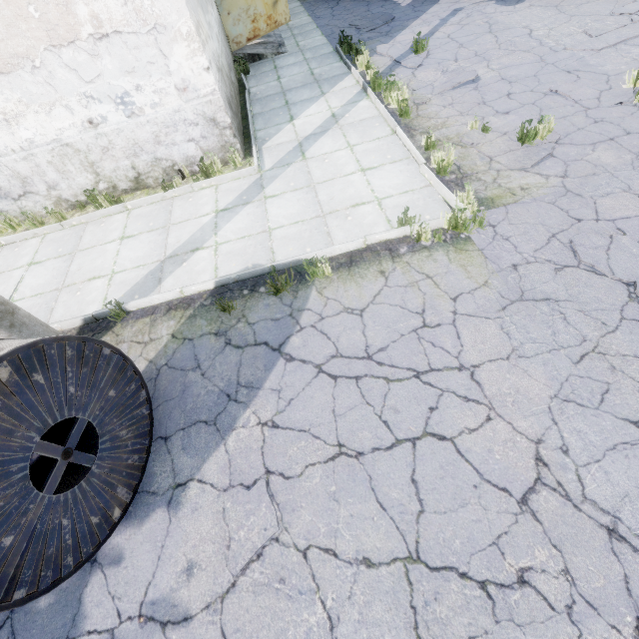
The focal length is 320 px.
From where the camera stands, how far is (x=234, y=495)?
10.9ft

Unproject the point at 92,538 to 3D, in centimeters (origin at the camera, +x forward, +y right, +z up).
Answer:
(300, -213, -206)

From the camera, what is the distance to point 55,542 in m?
2.66

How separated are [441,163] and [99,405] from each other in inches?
243

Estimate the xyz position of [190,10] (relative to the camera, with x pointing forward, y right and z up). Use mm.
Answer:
(5453, -2207, 5274)

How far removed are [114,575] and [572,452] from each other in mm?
4581

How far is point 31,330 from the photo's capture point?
422 cm

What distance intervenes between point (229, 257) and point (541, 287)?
4.68 m

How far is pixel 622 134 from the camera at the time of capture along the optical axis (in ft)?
17.9

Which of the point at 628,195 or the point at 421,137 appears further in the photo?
the point at 421,137

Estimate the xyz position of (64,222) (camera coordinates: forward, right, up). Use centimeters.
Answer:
(697, -557, 212)

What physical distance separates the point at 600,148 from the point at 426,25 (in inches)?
319

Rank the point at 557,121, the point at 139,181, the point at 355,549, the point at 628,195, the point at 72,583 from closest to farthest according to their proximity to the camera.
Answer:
the point at 355,549 → the point at 72,583 → the point at 628,195 → the point at 557,121 → the point at 139,181

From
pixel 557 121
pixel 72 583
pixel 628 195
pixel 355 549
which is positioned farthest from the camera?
pixel 557 121

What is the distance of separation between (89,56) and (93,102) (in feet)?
2.40

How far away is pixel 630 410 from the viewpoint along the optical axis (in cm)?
312

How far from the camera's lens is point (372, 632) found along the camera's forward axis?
8.46 feet

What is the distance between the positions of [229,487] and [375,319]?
261 cm

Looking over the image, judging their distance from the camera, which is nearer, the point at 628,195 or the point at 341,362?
the point at 341,362

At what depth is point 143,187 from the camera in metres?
7.40

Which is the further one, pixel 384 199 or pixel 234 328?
pixel 384 199

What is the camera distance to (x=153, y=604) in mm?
2949

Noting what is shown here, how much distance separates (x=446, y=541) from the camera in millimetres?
2816
